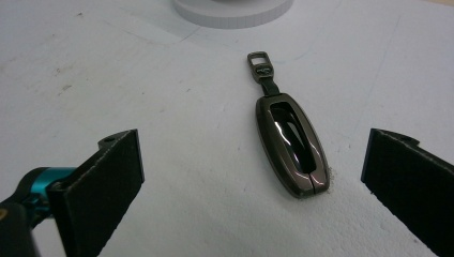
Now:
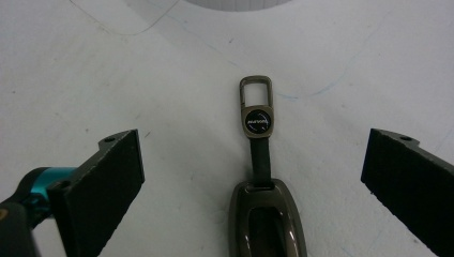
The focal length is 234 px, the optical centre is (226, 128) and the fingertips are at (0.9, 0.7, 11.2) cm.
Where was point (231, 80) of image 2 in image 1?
[241, 58]
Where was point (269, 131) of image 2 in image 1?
[272, 73]
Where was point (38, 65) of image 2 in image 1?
[105, 64]
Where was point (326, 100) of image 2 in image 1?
[303, 61]
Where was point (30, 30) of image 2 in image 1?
[100, 47]
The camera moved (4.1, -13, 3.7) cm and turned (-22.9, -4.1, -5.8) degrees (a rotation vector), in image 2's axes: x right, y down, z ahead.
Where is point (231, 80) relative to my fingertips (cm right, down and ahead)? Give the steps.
Match in image 1: (241, 58)
Lens distortion: small
With the camera's turn undone = (241, 58) rotated by (22.9, 4.1, 5.8) degrees = (278, -63)
Shift in y = -63 - 80 = -143 px
Pixels from centre = -63 - 128 = -191 px
Depth = (focal length × move down - pixels from centre × move ahead) / shift = (234 × (-13) - (-191) × 3.7) / (-143) = (-3042 - (-706.7)) / (-143) = -2335.3 / (-143) = 16.3 cm
Right of the camera = (x - centre x) × depth / focal length = (231 - 226) × 16.3 / 234 = 0.3 cm
Down from the camera = (y - centre y) × depth / focal length = (80 - 128) × 16.3 / 234 = -3.3 cm
From the fingertips = (right, down, depth) - fingertips = (0.3, -3.3, 16.3) - (0.9, 0.7, 11.2) = (-0.6, -4.0, 5.1) cm
Would closing now pinch that exact spot? no
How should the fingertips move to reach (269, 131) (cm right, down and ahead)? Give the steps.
Match in image 1: (272, 73)
Lens distortion: small
With the camera's turn undone = (272, 73) rotated by (22.9, 4.1, 5.8) degrees = (313, -38)
Shift in y = -38 - 131 = -169 px
Pixels from centre = -38 - 128 = -166 px
Depth = (focal length × move down - pixels from centre × move ahead) / shift = (234 × (-13) - (-166) × 3.7) / (-169) = (-3042 - (-614.2)) / (-169) = -2427.8 / (-169) = 14.4 cm
Right of the camera = (x - centre x) × depth / focal length = (269 - 226) × 14.4 / 234 = 2.6 cm
Down from the camera = (y - centre y) × depth / focal length = (131 - 128) × 14.4 / 234 = 0.2 cm
From the fingertips = (right, down, depth) - fingertips = (2.6, 0.2, 14.4) - (0.9, 0.7, 11.2) = (1.7, -0.5, 3.2) cm
Would closing now pinch that exact spot? no
